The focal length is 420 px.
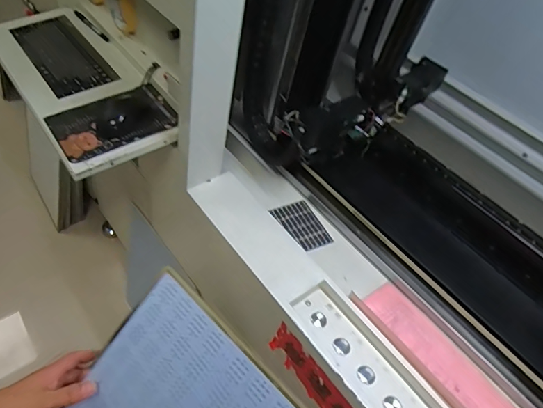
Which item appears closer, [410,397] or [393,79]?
[410,397]

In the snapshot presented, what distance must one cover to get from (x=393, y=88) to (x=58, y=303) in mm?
1490

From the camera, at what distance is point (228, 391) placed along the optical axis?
0.403 m

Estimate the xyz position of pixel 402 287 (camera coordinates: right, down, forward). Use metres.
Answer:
(0.230, 0.149, 0.800)

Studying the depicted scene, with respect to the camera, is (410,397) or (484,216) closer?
(410,397)

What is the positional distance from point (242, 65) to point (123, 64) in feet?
0.761

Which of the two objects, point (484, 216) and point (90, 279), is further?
point (90, 279)

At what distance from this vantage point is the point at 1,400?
0.400m

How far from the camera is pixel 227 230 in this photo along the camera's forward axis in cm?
81.6

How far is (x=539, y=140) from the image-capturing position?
39.55 inches

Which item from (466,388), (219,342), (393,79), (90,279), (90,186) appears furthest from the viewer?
(90,279)

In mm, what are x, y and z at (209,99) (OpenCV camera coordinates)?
(-99, -164, 641)

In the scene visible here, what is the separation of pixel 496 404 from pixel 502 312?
14.3cm

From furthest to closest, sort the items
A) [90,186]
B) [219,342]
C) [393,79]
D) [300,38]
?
[90,186]
[393,79]
[300,38]
[219,342]

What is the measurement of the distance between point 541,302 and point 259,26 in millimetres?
633

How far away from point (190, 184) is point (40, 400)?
16.58 inches

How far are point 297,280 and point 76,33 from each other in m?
0.666

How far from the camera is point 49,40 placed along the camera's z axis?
2.569 ft

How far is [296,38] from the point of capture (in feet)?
2.638

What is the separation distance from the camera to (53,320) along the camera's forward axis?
1600 millimetres

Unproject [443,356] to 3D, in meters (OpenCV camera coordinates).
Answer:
(0.273, 0.249, 0.737)

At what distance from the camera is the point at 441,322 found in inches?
30.54

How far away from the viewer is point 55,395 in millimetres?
422
